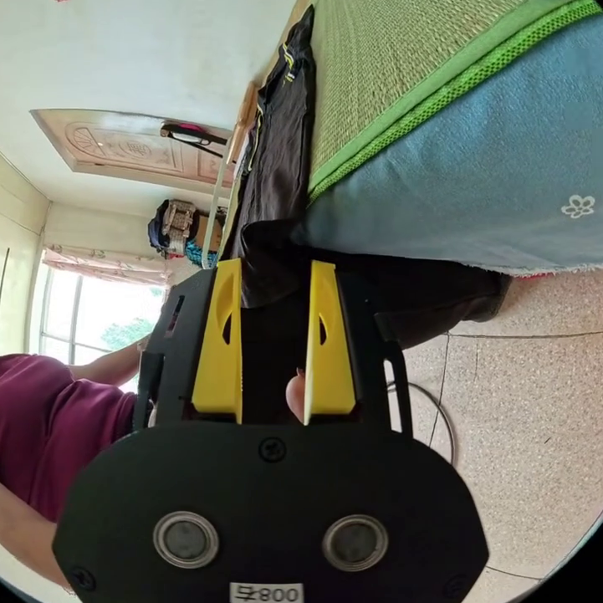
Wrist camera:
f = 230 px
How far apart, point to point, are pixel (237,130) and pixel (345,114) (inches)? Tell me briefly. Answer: Best guess: 37 in.
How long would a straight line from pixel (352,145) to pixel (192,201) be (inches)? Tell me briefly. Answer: Best guess: 103 in.
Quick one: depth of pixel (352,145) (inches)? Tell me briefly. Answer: Close to 5 in.
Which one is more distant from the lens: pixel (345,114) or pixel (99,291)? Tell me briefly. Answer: Farther: pixel (99,291)
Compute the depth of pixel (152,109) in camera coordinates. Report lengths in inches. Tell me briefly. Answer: I'd estimate 37 in.
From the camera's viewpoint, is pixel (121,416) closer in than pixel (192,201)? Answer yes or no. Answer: yes
